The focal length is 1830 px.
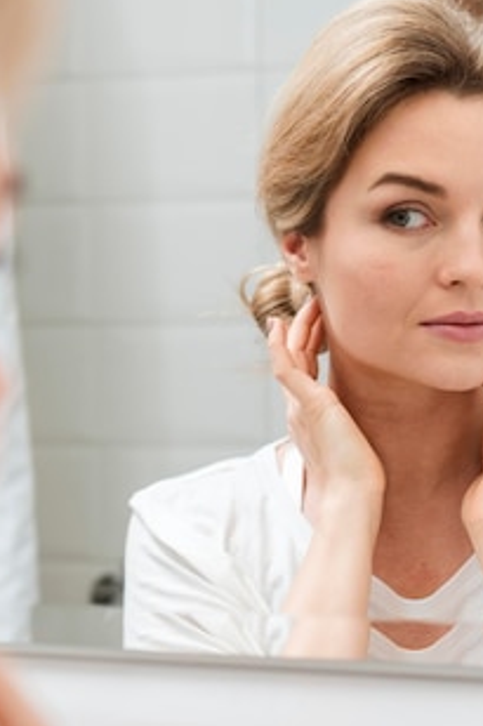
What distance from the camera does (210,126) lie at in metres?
0.89

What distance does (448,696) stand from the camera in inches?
34.2

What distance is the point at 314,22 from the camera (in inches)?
34.2

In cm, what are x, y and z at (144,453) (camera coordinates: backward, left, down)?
(-92, 5, 5)

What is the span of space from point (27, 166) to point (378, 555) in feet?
0.86

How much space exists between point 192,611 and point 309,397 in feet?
0.42

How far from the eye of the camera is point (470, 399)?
2.82 ft

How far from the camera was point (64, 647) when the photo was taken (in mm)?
944

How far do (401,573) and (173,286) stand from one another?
7.1 inches

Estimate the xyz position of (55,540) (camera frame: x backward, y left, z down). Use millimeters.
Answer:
(-937, 96, 92)

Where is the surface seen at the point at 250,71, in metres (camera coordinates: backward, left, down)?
(-0.88, 0.00, -0.14)

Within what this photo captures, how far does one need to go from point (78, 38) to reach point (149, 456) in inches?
8.3

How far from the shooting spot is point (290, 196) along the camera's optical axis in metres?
0.87

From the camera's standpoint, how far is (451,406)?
2.82ft

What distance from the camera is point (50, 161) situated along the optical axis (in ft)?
3.03

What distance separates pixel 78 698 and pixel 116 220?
0.25 meters

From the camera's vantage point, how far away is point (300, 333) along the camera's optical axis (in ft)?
2.88

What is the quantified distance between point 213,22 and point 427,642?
0.31 meters
